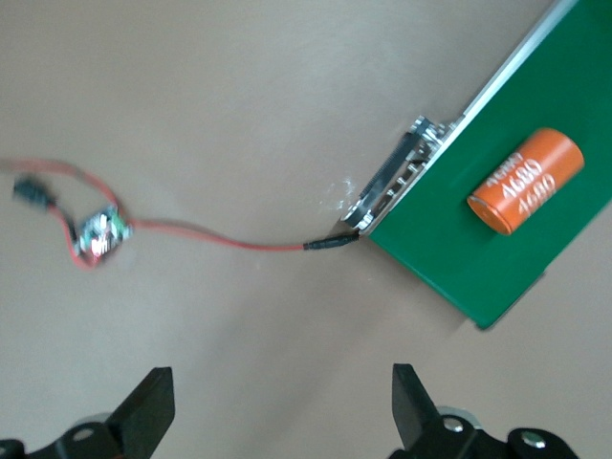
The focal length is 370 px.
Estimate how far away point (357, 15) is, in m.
0.36
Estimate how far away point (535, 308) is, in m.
0.42
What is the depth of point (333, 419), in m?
0.45
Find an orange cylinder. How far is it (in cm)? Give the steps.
Position in the image: (542, 164)
Endpoints: (507, 159), (545, 200)
Size in pixels = sqrt((545 - 507)^2 + (200 - 159)^2) = 56 px
Physical size ≈ 4.6 cm
Distance = focal length * physical size / size in pixels = 370 * 4.6 / 56 = 30.4 cm
